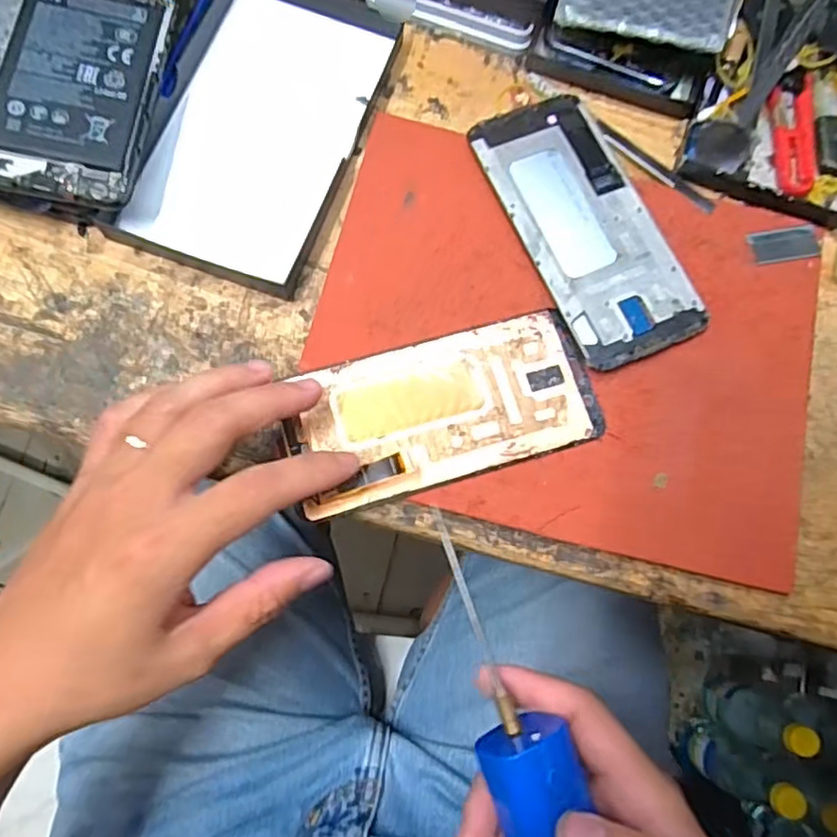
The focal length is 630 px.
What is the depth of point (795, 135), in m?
0.353
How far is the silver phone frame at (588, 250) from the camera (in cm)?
33.0
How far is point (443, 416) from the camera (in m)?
0.295
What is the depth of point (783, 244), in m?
0.343
